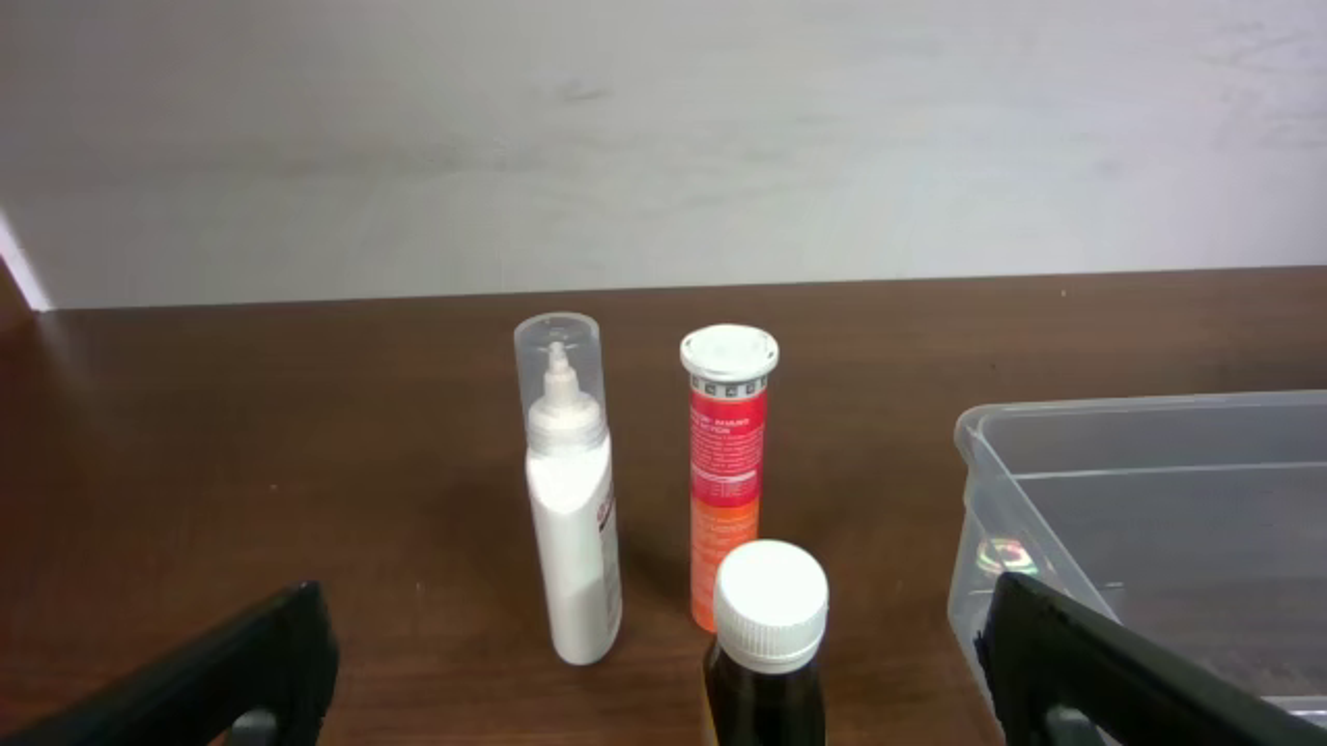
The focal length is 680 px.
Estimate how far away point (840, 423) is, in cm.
43.4
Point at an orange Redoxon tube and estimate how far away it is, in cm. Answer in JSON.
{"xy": [730, 353], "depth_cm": 23.5}
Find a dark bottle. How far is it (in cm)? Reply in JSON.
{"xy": [772, 589], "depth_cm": 17.5}
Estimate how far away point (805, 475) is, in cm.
39.1
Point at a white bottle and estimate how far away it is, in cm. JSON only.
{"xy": [569, 456], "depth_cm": 24.3}
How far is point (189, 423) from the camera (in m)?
0.454
